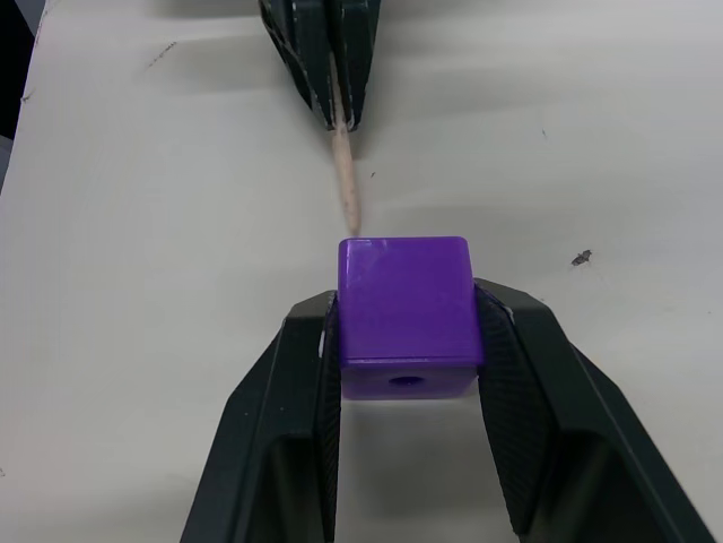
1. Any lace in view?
No.
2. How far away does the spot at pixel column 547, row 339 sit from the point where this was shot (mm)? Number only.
69
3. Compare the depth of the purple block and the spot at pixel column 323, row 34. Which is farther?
spot at pixel column 323, row 34
